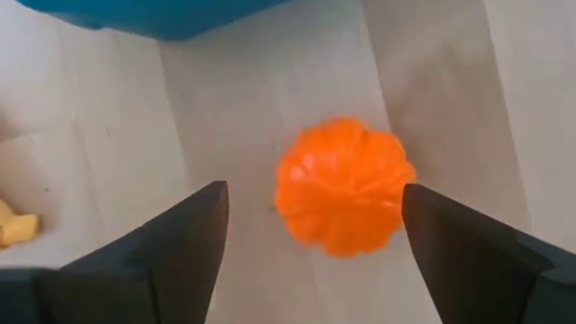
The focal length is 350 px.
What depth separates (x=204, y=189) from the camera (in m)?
0.098

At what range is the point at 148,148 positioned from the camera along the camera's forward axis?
167 millimetres

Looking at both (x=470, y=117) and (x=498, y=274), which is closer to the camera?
(x=498, y=274)

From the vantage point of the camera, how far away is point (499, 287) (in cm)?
6.9

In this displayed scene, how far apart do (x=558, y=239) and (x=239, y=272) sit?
0.455ft

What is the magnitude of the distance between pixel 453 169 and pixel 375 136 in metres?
0.046

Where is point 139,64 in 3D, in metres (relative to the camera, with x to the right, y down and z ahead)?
(-0.070, -0.046, 0.164)

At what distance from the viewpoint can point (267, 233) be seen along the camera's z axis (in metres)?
0.164

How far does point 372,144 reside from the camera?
5.04 inches

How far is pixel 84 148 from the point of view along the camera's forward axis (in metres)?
0.170

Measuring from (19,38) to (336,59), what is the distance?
6.13 inches

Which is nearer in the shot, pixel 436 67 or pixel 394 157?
pixel 394 157

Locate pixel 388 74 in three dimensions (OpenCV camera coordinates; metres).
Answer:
(0.043, -0.038, 0.153)

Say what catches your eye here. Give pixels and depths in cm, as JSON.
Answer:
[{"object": "orange toy fruit", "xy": [343, 184], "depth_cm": 12.3}]

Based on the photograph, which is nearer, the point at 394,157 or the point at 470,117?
the point at 394,157

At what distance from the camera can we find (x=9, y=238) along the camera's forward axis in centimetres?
16.0

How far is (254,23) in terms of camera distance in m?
0.157

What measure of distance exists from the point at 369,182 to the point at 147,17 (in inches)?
3.70
